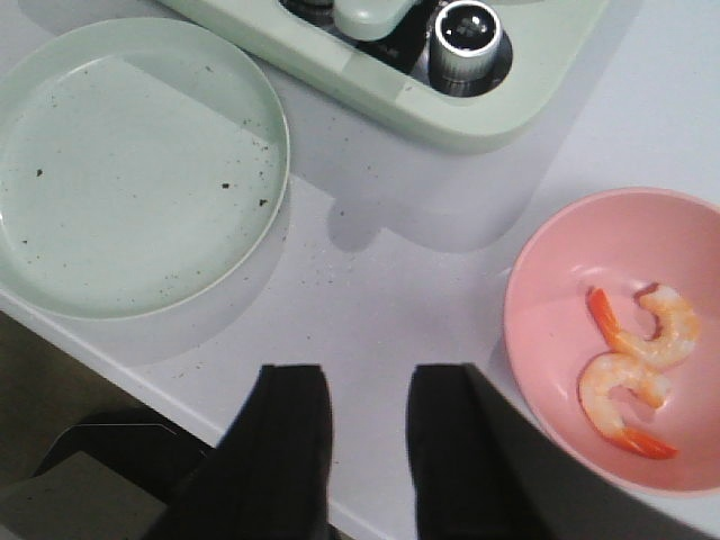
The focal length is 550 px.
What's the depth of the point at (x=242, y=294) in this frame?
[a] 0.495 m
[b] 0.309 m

b

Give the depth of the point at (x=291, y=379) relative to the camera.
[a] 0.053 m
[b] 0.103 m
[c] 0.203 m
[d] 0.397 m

b

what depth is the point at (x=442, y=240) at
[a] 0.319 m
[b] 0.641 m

a

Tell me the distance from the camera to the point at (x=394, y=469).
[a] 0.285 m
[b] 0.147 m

a

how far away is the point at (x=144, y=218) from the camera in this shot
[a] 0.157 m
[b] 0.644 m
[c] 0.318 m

c

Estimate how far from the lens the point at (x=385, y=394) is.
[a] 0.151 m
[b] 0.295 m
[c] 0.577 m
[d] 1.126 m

b

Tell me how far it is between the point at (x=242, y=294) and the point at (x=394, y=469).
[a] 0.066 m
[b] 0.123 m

b

